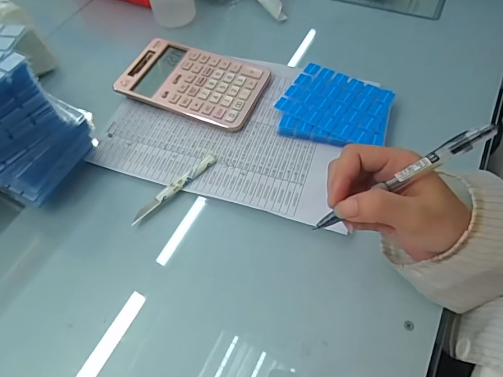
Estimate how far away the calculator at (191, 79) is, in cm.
48.4
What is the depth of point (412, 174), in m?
0.27
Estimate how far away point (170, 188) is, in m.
0.40
